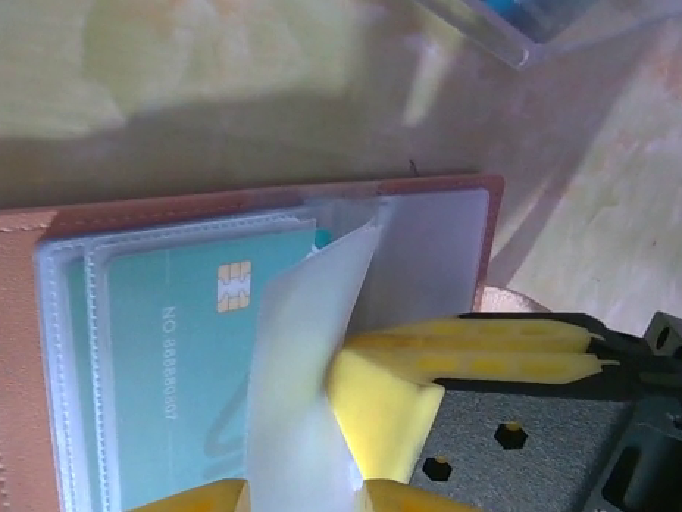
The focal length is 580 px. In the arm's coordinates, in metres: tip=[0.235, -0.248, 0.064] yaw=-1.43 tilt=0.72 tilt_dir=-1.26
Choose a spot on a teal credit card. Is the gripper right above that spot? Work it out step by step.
Teal credit card: pixel (178, 309)
Where the gripper would land: (181, 372)
Offset right in the picture ≈ 0.001 m
Offset up in the picture ≈ 0.015 m
Picture right, in the arm's axes = (cos(yaw), sin(yaw)) = (cos(-1.43), sin(-1.43)) = (0.140, -0.990)
Picture up, in the arm's axes = (-sin(yaw), cos(yaw)) = (0.990, 0.140)
Move = offset right × picture right + offset up × picture up = 0.001 × (0.140, -0.990) + 0.015 × (0.990, 0.140) = (0.015, 0.001) m
Target = tip + move = (0.235, -0.248) + (0.015, 0.001) = (0.250, -0.247) m
Length of the move = √(0.015² + 0.001²) = 0.015 m
Lined up (within 0.02 m)? 0.015 < 0.02, so yes
